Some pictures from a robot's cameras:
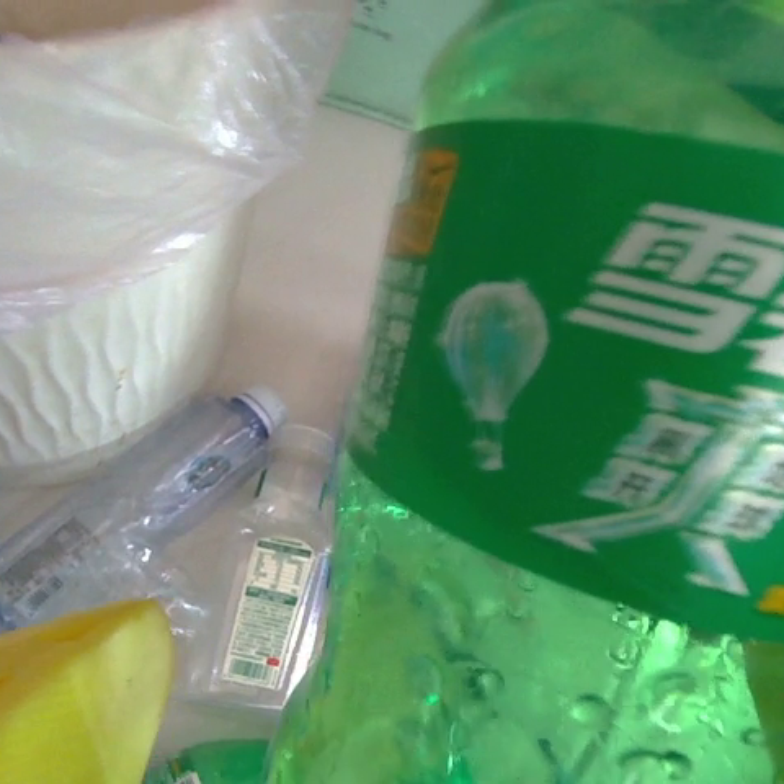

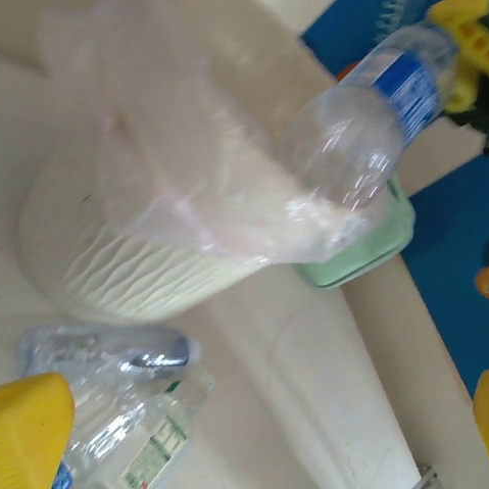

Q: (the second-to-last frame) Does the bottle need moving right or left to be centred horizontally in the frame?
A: right
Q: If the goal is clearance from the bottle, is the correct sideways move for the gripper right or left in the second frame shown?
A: left
